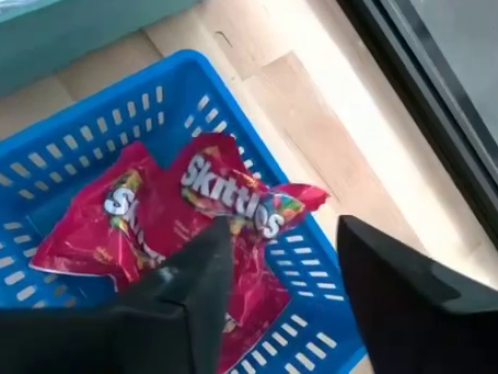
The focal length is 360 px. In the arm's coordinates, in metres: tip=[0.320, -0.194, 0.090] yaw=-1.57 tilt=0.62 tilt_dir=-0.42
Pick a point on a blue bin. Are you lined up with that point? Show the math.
Blue bin: pixel (15, 182)
Spot straight below the gripper: (261, 239)
Gap right in the picture ≈ -0.096 m
Gap up in the picture ≈ 0.022 m
Picture right, in the arm's axes = (cos(yaw), sin(yaw)) = (cos(-1.57), sin(-1.57)) = (0.001, -1.000)
Picture up, in the arm's axes = (-sin(yaw), cos(yaw)) = (1.000, 0.001)
Move = gap right × picture right + gap up × picture up = -0.096 × (0.001, -1.000) + 0.022 × (1.000, 0.001) = (0.022, 0.096) m
Target = tip + move = (0.320, -0.194) + (0.022, 0.096) = (0.342, -0.098) m
Length of the move = √(0.022² + 0.096²) = 0.098 m
Lined up (within 0.02 m)? 0.098 ≥ 0.02, so no
